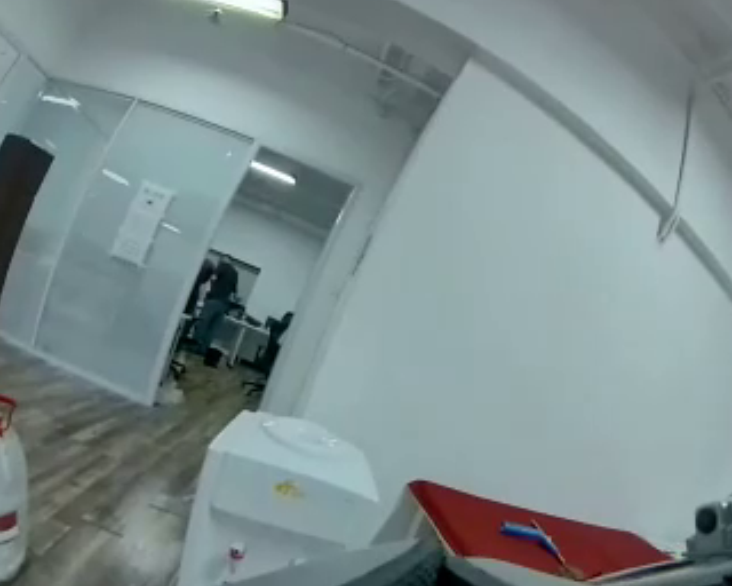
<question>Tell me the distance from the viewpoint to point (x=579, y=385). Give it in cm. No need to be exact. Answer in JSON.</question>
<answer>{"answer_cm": 104}</answer>
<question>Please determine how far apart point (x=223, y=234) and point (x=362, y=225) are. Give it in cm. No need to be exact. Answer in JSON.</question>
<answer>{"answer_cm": 266}</answer>
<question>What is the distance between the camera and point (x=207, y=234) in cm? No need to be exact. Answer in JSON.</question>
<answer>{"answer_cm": 297}</answer>
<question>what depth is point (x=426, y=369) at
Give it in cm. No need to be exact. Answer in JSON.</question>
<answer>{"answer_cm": 98}</answer>
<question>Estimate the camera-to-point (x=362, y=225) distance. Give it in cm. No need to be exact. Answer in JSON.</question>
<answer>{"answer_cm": 312}</answer>
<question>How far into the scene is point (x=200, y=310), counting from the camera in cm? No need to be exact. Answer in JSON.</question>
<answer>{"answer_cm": 501}</answer>
